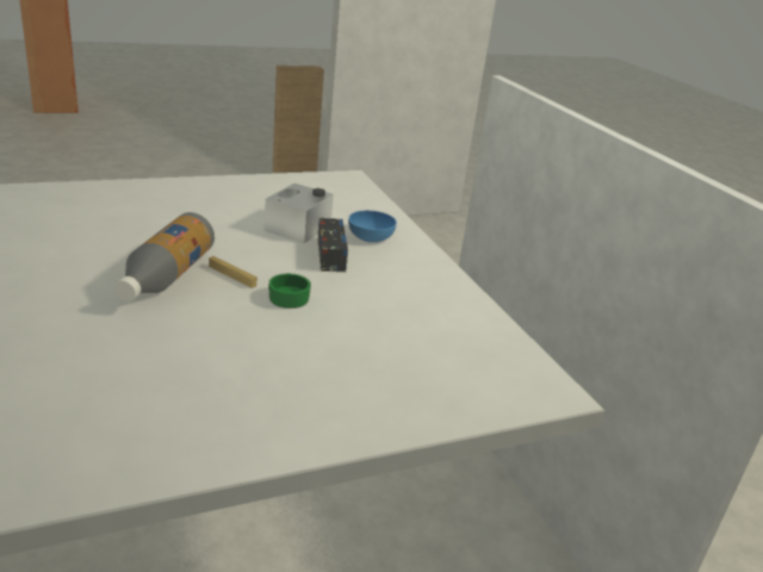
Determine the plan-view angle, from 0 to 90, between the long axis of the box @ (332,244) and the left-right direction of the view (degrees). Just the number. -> 83
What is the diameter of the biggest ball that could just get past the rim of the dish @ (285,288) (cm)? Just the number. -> 5.2
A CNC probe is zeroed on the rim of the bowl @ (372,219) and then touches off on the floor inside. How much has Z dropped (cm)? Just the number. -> 3.0
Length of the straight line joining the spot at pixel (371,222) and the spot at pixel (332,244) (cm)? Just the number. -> 17.8
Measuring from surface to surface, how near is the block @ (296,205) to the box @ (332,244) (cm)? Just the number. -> 0.9
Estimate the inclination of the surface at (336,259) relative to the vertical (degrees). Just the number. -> 0
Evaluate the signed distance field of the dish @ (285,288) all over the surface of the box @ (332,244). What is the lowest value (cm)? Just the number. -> 6.9
